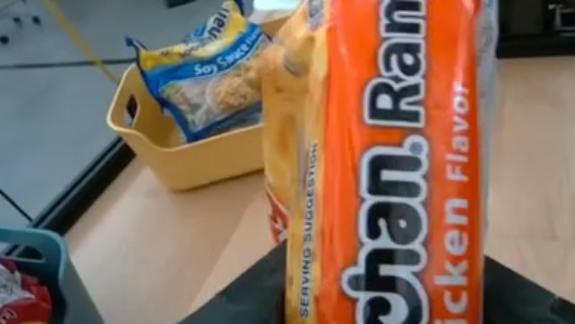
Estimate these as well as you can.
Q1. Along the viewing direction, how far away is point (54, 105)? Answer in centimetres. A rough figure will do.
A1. 287 cm

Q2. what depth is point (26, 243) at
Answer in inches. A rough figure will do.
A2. 12 in

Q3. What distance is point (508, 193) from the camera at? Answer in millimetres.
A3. 315 mm

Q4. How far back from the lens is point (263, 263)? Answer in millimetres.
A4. 92 mm

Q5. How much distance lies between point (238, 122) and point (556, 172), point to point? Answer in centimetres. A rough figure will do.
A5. 25 cm

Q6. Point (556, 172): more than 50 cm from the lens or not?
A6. No

